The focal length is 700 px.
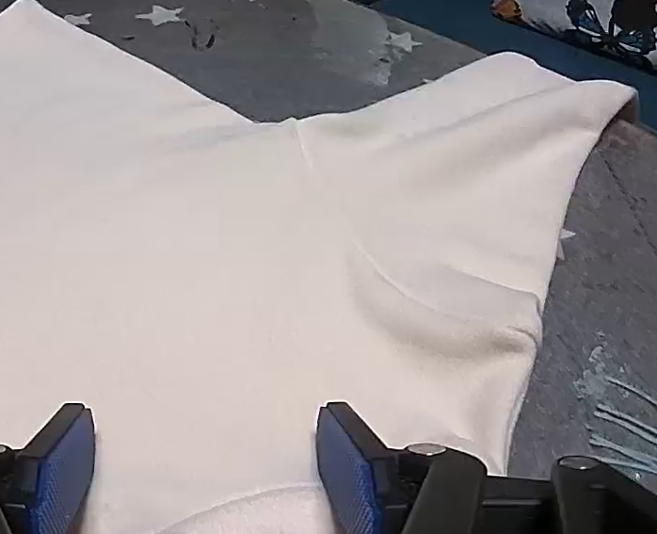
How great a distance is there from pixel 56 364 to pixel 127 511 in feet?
0.174

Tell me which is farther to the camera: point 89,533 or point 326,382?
point 326,382

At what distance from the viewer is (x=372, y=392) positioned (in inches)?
6.76

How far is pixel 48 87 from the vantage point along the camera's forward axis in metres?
0.281

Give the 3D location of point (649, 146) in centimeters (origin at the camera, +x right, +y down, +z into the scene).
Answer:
(15.8, -5.6, 31.1)

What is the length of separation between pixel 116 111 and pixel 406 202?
12.4 cm

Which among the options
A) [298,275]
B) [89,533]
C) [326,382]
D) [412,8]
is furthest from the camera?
[412,8]

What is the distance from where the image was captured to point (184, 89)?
285 millimetres

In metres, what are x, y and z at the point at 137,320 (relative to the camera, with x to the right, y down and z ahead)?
(-0.052, 0.015, 0.188)

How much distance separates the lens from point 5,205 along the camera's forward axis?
22.1cm

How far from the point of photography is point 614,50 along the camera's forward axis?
1.194 m

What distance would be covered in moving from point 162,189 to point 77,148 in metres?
0.046

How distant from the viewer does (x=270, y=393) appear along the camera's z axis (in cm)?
17.3

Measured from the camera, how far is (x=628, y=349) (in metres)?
0.208

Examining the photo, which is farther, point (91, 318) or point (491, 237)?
point (491, 237)

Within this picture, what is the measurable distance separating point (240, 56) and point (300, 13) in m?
0.072

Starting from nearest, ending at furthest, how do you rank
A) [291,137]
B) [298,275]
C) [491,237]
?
[298,275]
[491,237]
[291,137]

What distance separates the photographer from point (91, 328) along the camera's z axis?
7.27 inches

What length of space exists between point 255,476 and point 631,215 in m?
0.193

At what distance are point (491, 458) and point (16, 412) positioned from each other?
0.117m

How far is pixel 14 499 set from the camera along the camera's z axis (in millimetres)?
90

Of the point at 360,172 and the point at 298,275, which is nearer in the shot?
the point at 298,275

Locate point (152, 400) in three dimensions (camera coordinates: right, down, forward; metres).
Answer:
(-0.043, 0.034, 0.168)
